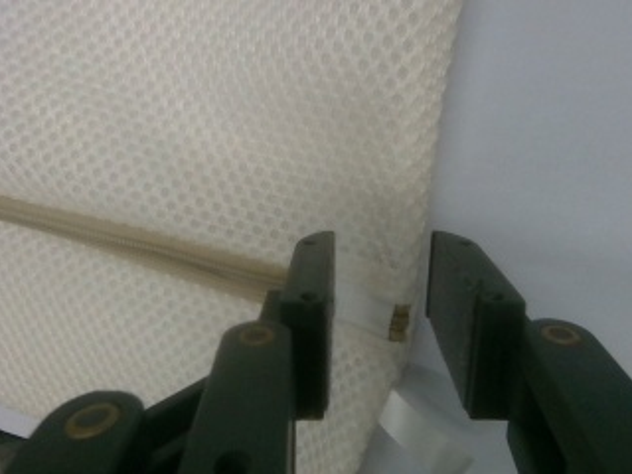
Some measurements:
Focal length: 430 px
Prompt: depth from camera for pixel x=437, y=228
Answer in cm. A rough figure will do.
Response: Approx. 11 cm.

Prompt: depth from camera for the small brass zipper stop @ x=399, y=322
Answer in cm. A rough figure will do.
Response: Approx. 11 cm.

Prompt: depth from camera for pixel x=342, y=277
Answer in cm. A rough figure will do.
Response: Approx. 11 cm.

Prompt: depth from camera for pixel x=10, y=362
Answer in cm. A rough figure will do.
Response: Approx. 16 cm.

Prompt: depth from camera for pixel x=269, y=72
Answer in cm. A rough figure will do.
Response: Approx. 10 cm.

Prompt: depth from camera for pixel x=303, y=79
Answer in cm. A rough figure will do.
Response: Approx. 10 cm.

